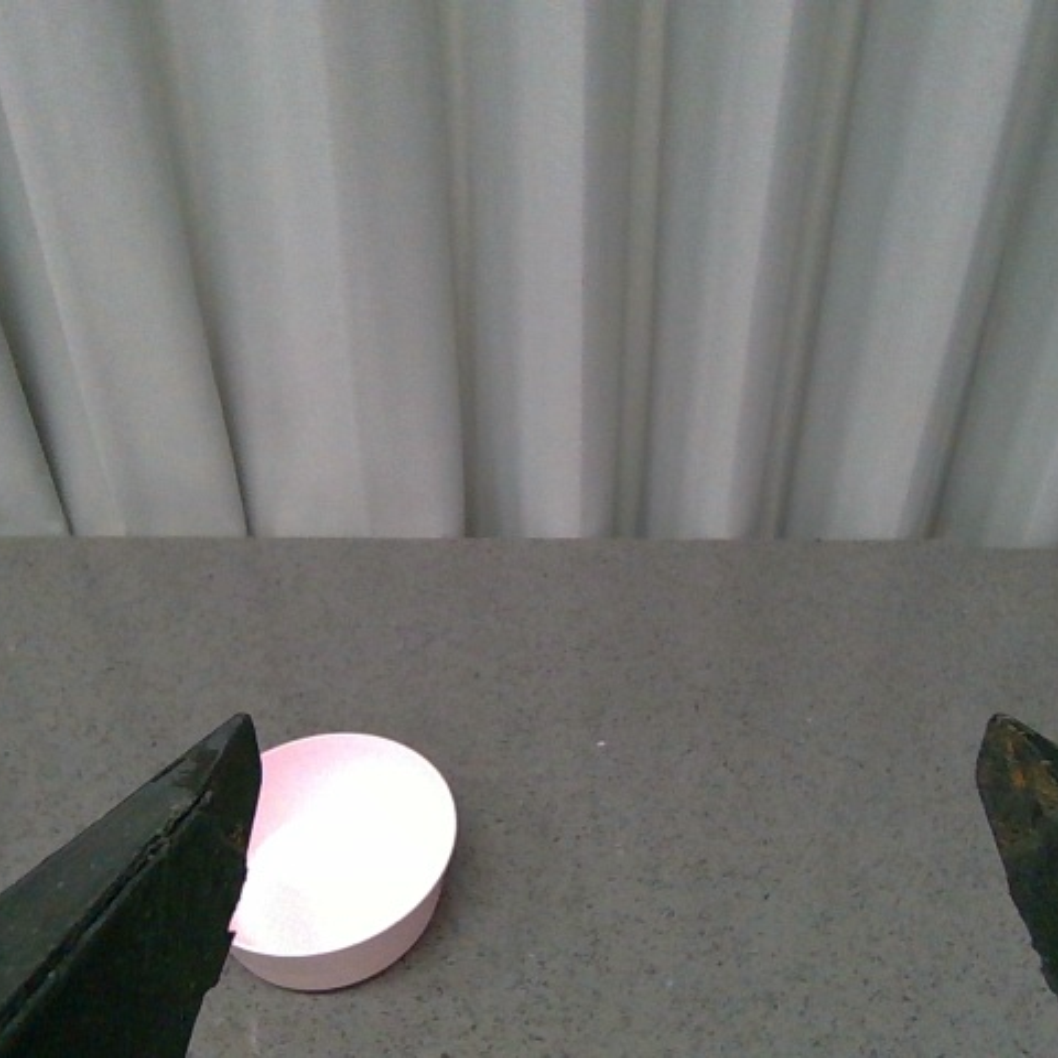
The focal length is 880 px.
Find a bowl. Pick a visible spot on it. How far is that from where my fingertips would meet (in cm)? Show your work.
Where the fingertips would meet: pixel (599, 737), depth ≈ 10.0 cm
Bowl: pixel (355, 814), depth ≈ 44.6 cm
Ahead = object depth - fingertip depth = 44.6 - 10.0 = 34.6 cm
Right of the fingertips ≈ -9.7 cm
Down from the fingertips ≈ 11.7 cm
Total distance = √(ahead² + right² + down²) = √(34.6² + (-9.7)² + 11.7²) = 37.8 cm
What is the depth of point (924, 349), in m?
0.631
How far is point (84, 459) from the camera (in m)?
0.673
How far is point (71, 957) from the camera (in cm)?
6.6
